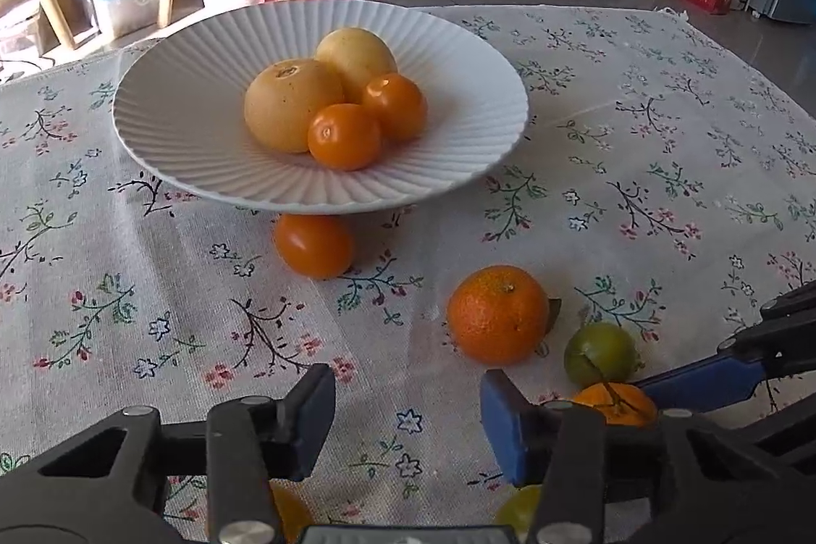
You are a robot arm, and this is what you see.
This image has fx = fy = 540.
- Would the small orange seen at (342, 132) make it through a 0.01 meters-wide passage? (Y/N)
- N
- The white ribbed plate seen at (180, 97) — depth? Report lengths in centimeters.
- 26.1 centimeters
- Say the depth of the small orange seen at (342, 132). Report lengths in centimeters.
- 23.2 centimeters
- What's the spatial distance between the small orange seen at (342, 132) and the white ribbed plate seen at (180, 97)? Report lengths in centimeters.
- 10.1 centimeters
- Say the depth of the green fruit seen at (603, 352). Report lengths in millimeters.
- 188 millimeters
